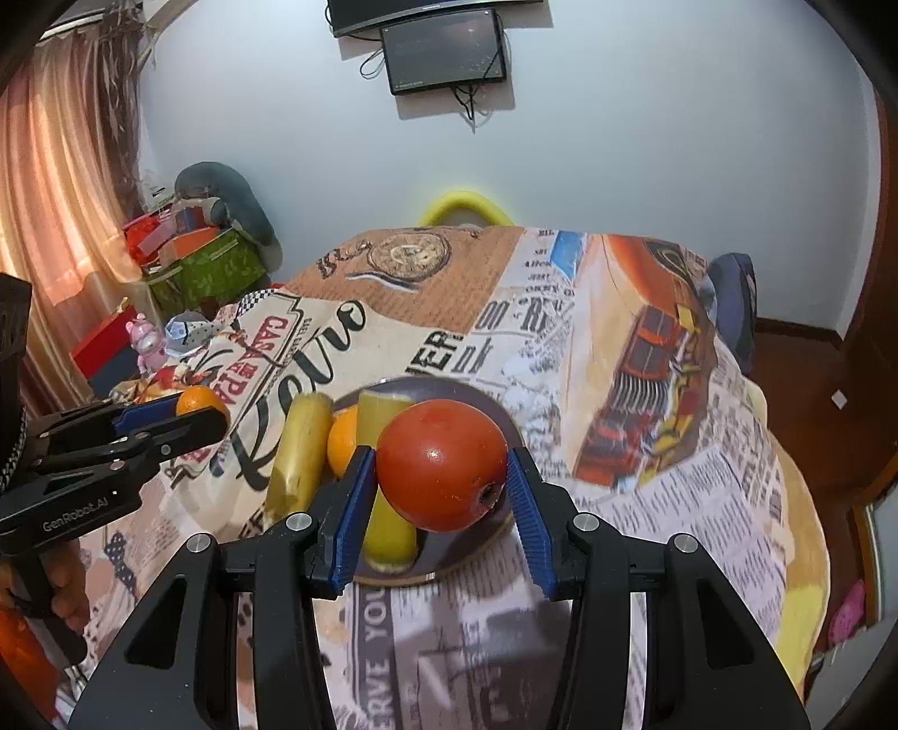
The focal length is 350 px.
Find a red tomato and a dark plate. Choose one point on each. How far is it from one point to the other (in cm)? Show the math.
Red tomato: pixel (441, 452), depth ≈ 10.6 cm
Dark plate: pixel (444, 551), depth ≈ 20.3 cm
Offset in the image plane ≈ 9.0 cm
Depth offset = 20.3 − 10.6 = 9.7 cm
Total distance = √(offset in the image plane² + depth offset²) = √(9.0² + 9.7²) = 13.2 cm
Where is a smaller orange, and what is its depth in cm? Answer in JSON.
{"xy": [197, 396], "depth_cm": 15.1}
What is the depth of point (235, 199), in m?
1.181
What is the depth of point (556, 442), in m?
0.266
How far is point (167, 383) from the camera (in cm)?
34.6
